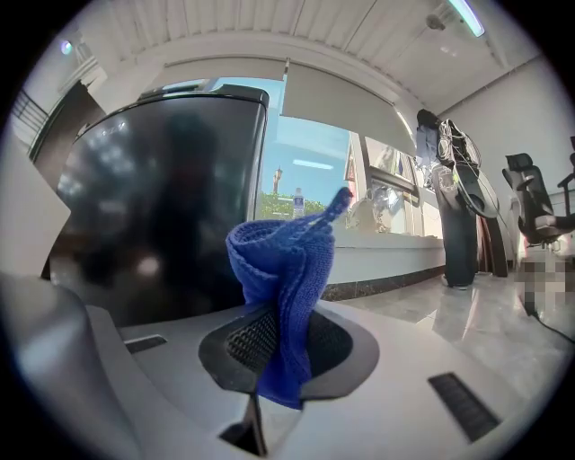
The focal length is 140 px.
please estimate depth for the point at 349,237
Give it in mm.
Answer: 700 millimetres
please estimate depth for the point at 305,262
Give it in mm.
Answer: 79 millimetres
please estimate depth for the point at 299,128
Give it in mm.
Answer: 1028 millimetres
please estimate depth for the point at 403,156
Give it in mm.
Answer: 1365 millimetres
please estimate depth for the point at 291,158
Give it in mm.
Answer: 1014 millimetres
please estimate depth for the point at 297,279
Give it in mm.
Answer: 79 millimetres
